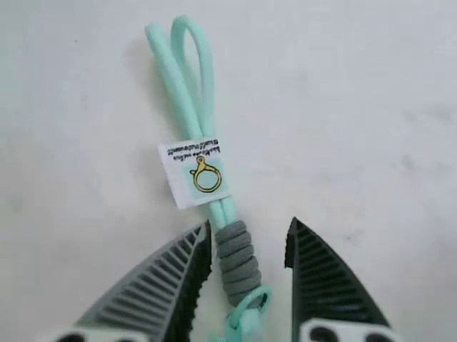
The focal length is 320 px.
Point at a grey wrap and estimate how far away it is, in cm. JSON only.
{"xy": [238, 263], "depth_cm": 14.0}
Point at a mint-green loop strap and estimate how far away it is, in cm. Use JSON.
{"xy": [194, 108], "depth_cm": 15.5}
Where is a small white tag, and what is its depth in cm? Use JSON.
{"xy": [193, 163], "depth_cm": 14.4}
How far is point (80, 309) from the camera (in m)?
0.160
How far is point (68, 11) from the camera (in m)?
0.165
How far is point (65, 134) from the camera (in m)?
0.163
